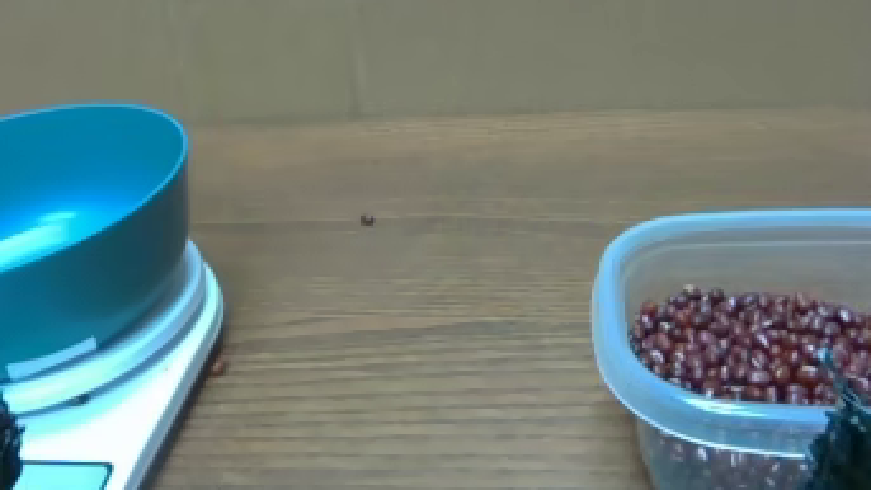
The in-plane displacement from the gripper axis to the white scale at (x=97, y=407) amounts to 13.7 cm to the left and 17.2 cm down.
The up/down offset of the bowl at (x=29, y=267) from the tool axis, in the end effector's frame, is 9.6 cm down.
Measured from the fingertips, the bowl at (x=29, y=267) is 25.5 cm away.
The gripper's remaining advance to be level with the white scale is 19.6 cm.
